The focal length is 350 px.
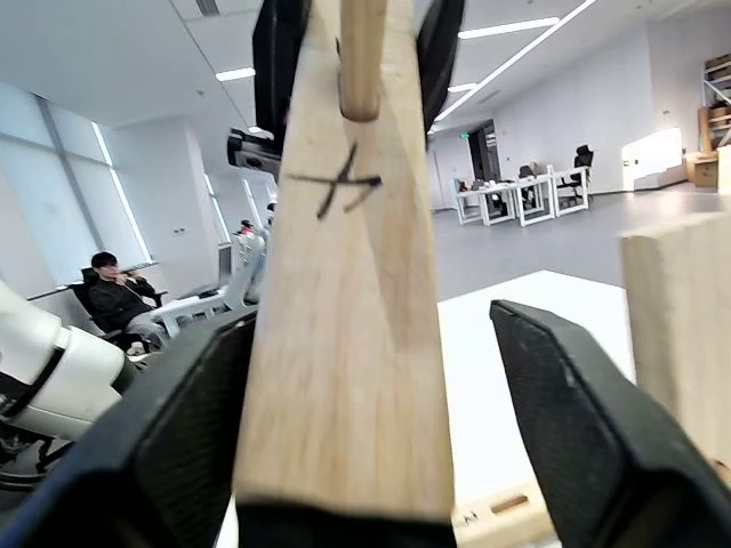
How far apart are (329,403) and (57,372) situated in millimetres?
266

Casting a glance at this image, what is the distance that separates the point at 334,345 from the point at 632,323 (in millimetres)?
131

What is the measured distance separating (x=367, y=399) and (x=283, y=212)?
0.050 m

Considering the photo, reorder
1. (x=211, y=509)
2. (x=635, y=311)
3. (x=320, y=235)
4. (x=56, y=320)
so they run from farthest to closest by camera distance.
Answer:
(x=56, y=320) > (x=635, y=311) > (x=320, y=235) > (x=211, y=509)

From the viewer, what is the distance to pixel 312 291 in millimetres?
79

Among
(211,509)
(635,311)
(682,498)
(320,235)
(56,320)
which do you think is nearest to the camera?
(682,498)

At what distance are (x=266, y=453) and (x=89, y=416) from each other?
0.267m

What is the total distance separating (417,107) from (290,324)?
0.254ft

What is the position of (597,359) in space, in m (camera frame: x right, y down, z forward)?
(0.040, 0.013, 0.065)

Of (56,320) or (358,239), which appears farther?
(56,320)

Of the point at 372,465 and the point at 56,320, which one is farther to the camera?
the point at 56,320

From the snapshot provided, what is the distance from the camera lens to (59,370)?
0.762ft

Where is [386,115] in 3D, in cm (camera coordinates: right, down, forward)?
(0.2, -5.0, 10.0)

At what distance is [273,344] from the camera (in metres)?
0.072

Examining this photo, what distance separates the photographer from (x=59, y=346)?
0.237 metres

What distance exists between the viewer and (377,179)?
92 millimetres

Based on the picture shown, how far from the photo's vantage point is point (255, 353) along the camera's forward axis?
0.238ft

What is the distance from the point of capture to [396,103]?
0.105 meters

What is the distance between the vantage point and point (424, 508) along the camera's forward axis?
6.3 cm

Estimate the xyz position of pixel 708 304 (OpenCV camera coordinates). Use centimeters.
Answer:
(12.6, 0.5, 13.2)

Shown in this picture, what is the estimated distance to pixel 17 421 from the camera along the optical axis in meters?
0.231

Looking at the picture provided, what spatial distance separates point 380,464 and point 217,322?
0.153ft

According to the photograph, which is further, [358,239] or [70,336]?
[70,336]
